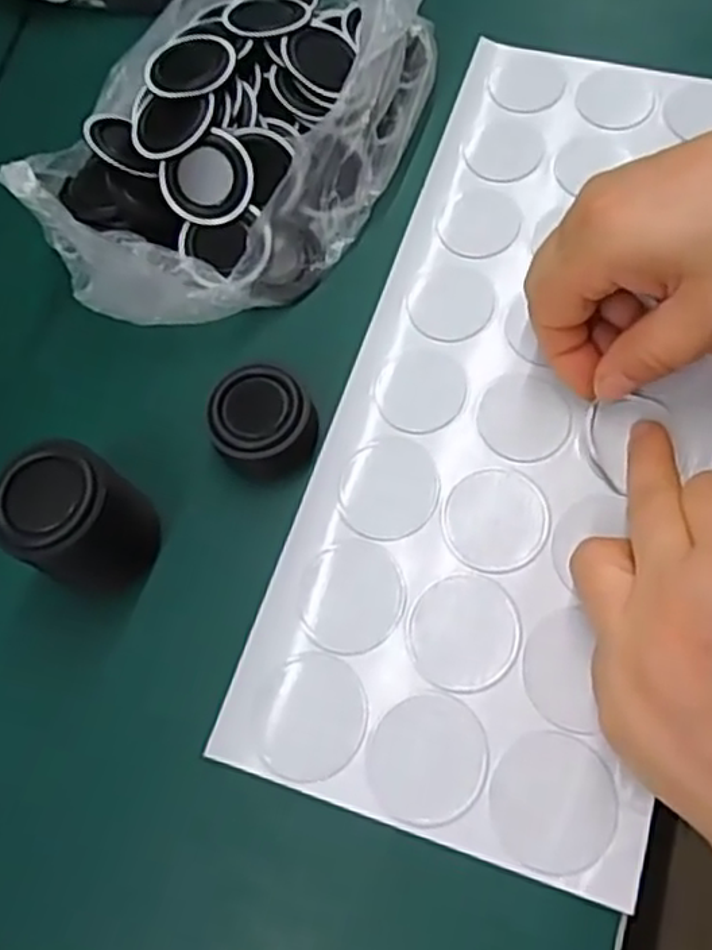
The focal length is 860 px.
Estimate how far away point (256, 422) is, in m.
0.31
